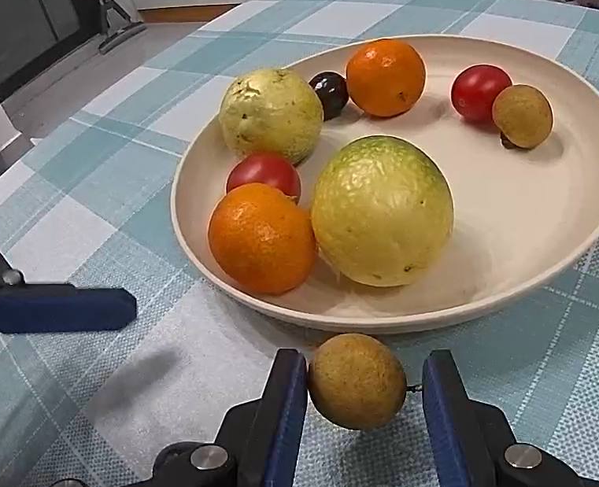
depth of the spot at (118, 18)
Reply in plain English.
Answer:
Measured from the camera, the spot at (118, 18) is 2164 millimetres away.
Tell me how far into the scene the spot at (5, 68) sits, measured from the camera. Reply in plain English.
Answer:
The distance from the camera to the spot at (5, 68) comes out to 1902 millimetres.
Can you tell how far the spot at (11, 173) is from the camera? Reply in plain English.
Answer:
Looking through the camera, the spot at (11, 173) is about 359 millimetres away.
